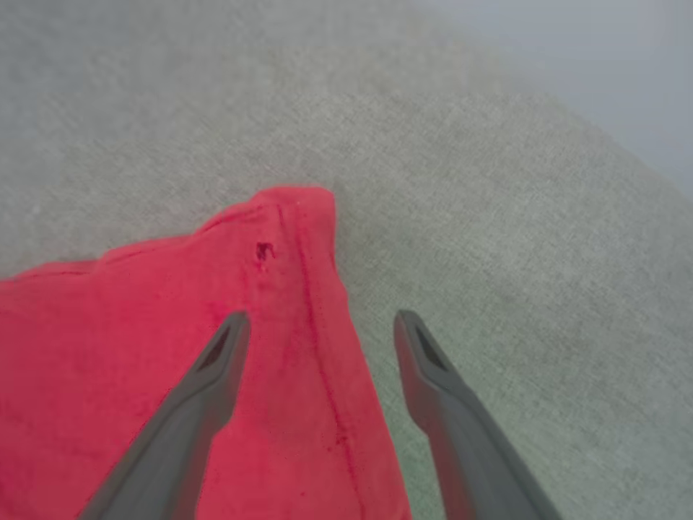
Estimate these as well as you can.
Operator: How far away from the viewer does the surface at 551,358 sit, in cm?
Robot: 17.2 centimeters
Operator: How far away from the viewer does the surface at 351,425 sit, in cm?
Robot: 14.9 centimeters
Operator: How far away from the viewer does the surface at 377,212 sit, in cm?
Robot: 17.6 centimeters
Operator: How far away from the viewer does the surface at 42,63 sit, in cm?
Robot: 17.0 centimeters
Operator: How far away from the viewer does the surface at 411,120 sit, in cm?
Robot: 19.1 centimeters
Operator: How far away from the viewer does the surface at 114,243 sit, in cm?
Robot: 15.5 centimeters
